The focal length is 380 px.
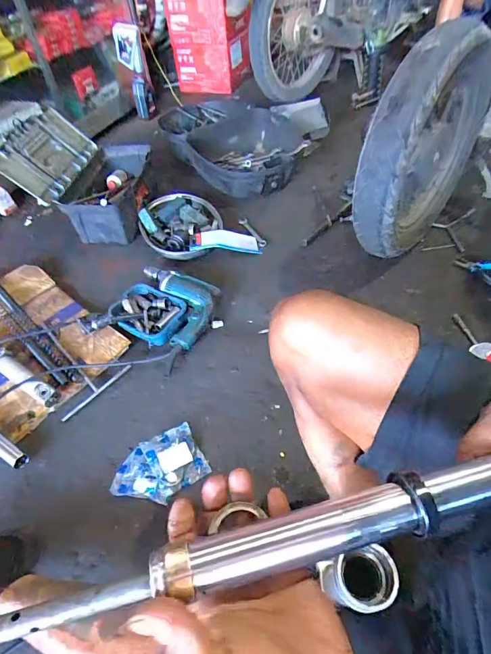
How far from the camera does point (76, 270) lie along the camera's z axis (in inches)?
45.41

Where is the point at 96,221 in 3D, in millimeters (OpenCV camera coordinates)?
(-429, -304, 1084)

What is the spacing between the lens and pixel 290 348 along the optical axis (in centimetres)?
40.6

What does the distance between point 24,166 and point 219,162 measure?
61.9cm

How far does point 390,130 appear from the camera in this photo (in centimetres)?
73.2

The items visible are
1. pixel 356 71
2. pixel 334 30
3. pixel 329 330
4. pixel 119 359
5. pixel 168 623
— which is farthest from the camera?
pixel 356 71

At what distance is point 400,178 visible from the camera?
77.1cm

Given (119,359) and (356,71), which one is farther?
(356,71)

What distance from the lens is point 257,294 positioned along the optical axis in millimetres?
1042

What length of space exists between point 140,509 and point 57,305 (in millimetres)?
581

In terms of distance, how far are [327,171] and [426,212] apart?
1.553 ft

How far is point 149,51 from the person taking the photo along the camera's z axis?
1.64 metres

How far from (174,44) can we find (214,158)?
2.102 feet

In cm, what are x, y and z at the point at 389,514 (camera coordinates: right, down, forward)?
(9.8, 12.8, 25.8)

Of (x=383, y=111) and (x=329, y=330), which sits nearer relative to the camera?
(x=329, y=330)

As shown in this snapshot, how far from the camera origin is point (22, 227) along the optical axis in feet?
4.19

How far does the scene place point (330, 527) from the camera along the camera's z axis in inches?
9.94

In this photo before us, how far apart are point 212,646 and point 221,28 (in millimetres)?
1884

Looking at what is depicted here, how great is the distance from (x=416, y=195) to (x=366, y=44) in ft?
3.27

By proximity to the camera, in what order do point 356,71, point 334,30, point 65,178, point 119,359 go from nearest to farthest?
point 119,359, point 65,178, point 334,30, point 356,71

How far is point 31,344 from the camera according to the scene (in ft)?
2.92

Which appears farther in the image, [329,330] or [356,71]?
[356,71]

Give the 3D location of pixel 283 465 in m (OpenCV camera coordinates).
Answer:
(0.073, 0.265, 0.721)
